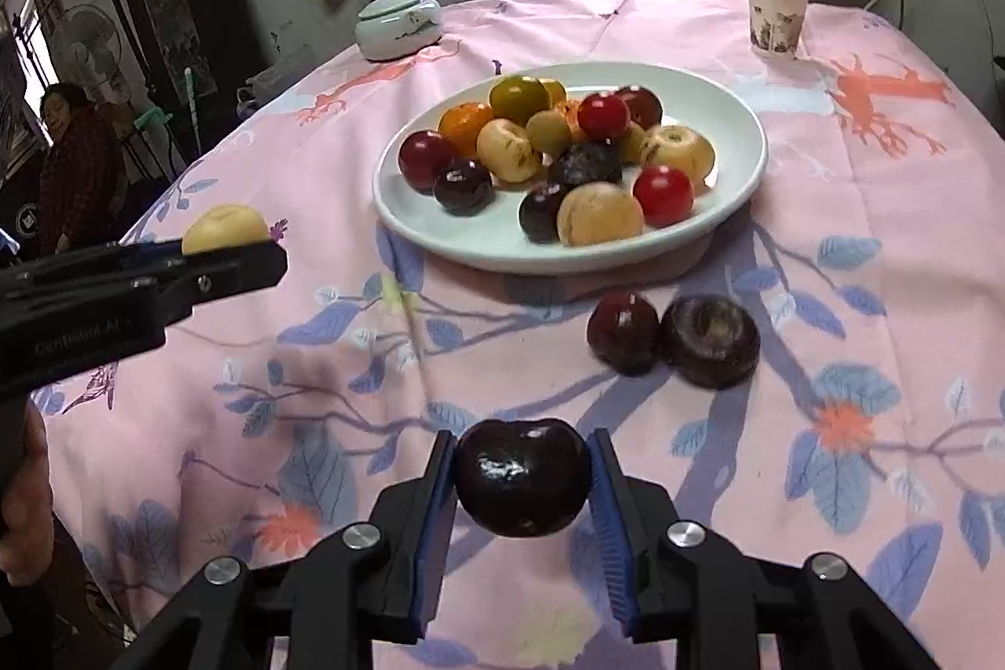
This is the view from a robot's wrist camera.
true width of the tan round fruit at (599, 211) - 0.041 m
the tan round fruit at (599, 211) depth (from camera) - 0.219 m
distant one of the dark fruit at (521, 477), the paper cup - The paper cup
